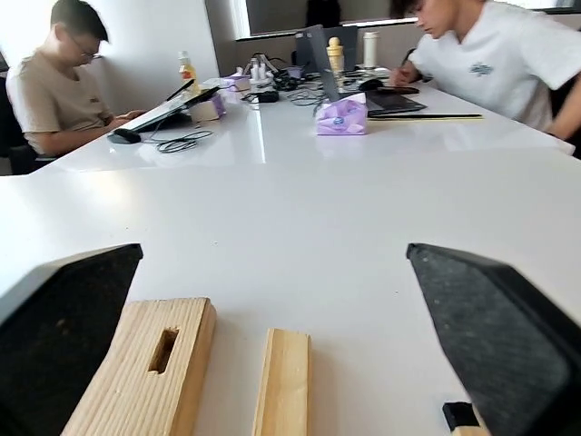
For the purple tissue pack at (343, 117), is its width over 200 millimetres? Answer in JSON.
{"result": false}

Roughly how long would you say the purple tissue pack at (343, 117) is, in mm? No need to be exact. Answer in JSON.
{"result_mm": 118}

